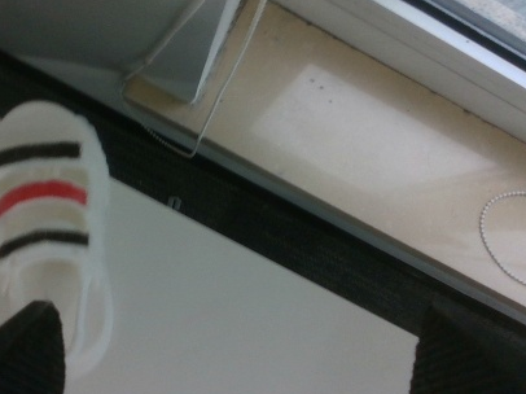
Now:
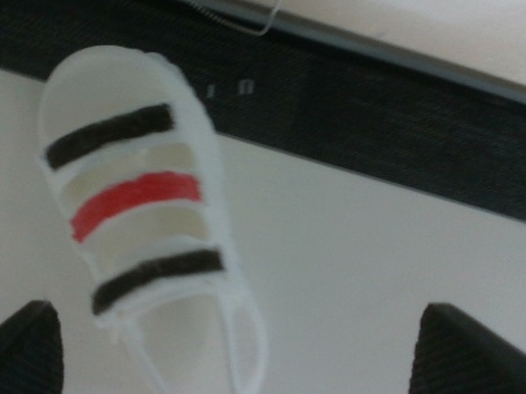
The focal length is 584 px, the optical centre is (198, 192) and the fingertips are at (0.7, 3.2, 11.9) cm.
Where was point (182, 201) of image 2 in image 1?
[73, 201]
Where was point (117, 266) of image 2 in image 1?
[18, 232]
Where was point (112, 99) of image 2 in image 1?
[44, 132]
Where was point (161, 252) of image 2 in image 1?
[50, 226]
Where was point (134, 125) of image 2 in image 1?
[54, 149]
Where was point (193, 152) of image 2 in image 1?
[89, 175]
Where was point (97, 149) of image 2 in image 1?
[26, 160]
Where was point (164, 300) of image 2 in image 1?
[44, 257]
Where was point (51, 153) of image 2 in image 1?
out of view
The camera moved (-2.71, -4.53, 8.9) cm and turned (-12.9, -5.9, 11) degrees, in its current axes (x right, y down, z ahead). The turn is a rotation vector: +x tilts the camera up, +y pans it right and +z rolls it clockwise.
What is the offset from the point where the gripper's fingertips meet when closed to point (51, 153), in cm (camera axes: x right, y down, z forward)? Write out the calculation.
Same point in image 1: out of view, so can't triangulate
Depth ≈ 18.3 cm
Right of the camera = (x − centre x) × depth ÷ focal length = (51 − 198) × 18.3 ÷ 584 = -4.6 cm
Down from the camera = (y − centre y) × depth ÷ focal length = (153 − 192) × 18.3 ÷ 584 = -1.2 cm
Offset = (right, down, depth) − fingertips = (-4.6, -1.2, 18.3) − (0.7, 3.2, 11.9) = (-5.3, -4.4, 6.4) cm
Would the fingertips close on that exact spot? no
